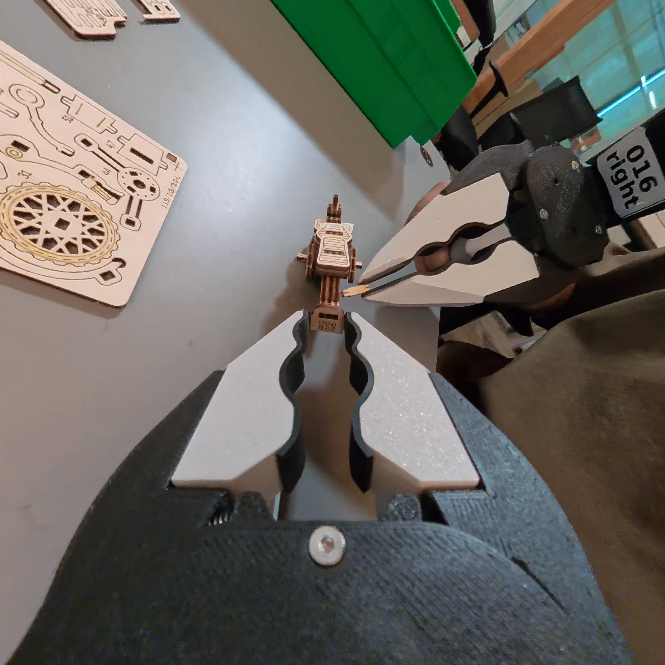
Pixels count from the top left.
sensor-to-spot at (549, 27) distance:
187.2 cm
the spot at (252, 516)–the grey desk at (226, 147) distance:
20.2 cm
Euclidean the spot at (122, 416)–the wooden model at (332, 251):
10.6 cm
distance camera to the wooden model at (332, 251):
14.1 cm
proximity winner the grey desk at (226, 147) vs the spot at (23, 585):
The spot at (23, 585)
the spot at (328, 180) distance from the spot at (549, 27):
270.7 cm
depth of the spot at (122, 416):
10.4 cm
